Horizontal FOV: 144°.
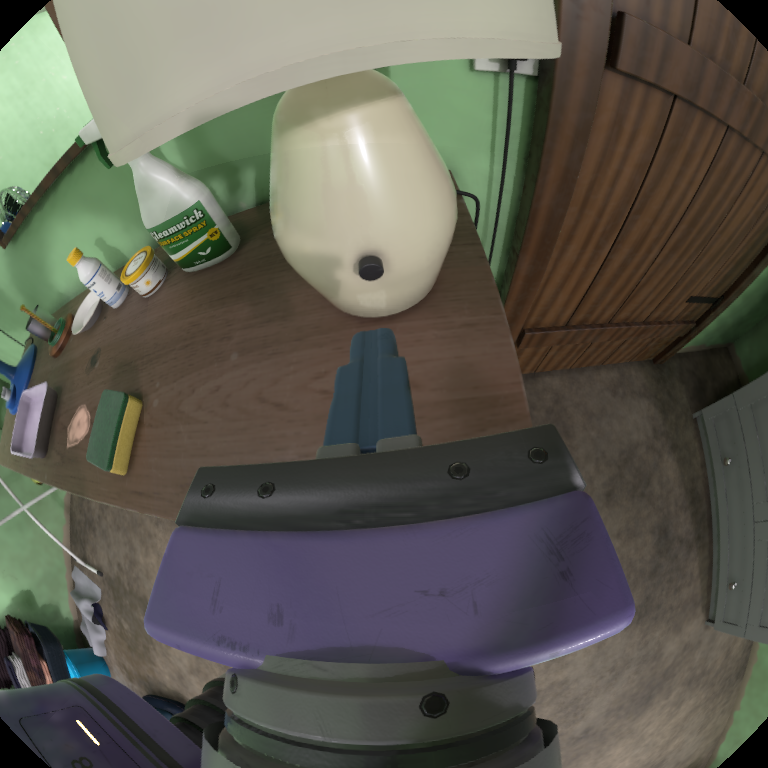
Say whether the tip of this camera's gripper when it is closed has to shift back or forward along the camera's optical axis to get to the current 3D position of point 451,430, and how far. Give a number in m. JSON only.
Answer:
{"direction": "forward", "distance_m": 0.078}

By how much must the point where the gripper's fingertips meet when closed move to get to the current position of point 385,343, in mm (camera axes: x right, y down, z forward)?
(4, -2, -23)

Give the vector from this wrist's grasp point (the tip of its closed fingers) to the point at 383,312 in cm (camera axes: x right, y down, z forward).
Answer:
(0.3, -4.7, 11.0)

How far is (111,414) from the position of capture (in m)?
0.256

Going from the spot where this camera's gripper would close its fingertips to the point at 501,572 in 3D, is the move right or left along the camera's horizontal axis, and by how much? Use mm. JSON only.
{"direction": "right", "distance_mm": 22}

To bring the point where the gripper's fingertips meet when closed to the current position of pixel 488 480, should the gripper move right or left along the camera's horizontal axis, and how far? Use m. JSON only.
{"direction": "right", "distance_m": 0.024}

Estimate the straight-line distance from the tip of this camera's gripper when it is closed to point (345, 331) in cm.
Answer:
13.5

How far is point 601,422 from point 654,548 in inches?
22.35

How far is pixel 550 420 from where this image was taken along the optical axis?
0.978 metres

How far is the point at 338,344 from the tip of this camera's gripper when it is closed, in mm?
130

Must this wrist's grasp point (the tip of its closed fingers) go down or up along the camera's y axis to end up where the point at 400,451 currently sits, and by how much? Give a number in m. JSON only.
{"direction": "down", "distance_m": 0.030}

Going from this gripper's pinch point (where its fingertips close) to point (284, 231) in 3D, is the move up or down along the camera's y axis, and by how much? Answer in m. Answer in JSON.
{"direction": "up", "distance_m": 0.089}

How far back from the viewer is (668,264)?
1.533ft

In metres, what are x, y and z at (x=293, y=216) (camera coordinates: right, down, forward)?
(-0.058, -0.107, 0.170)

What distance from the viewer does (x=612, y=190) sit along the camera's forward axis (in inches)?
13.25

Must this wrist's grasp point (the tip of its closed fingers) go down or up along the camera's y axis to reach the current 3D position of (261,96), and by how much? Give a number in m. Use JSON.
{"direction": "up", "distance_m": 0.059}

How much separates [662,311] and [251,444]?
3.563ft

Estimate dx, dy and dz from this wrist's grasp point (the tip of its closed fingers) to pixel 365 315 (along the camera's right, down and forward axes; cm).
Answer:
(-1.3, -4.7, 11.8)

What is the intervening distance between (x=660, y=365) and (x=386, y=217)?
145.7 cm

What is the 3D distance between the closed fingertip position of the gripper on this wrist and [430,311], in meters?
0.140
